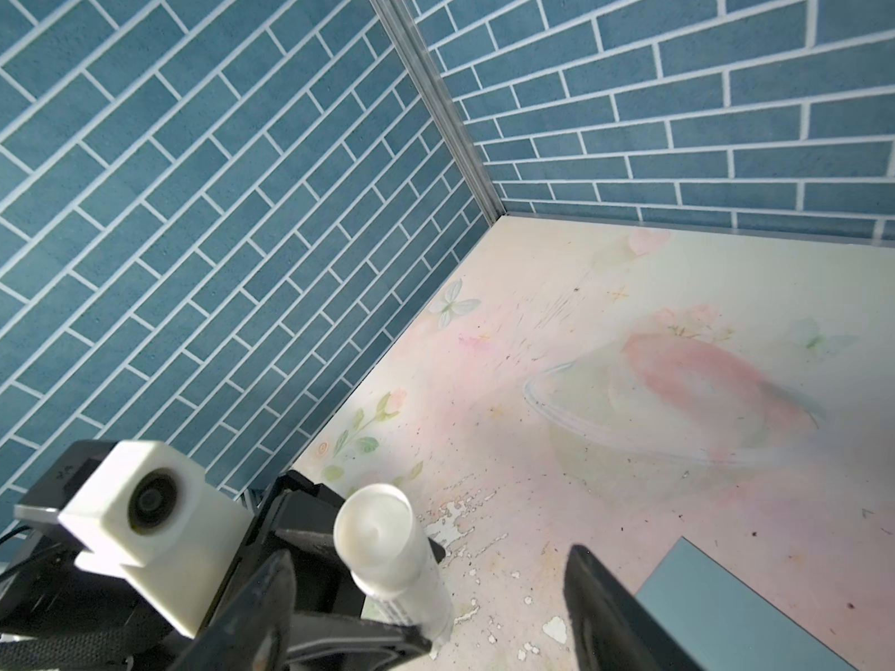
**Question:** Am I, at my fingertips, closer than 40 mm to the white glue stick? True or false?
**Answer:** True

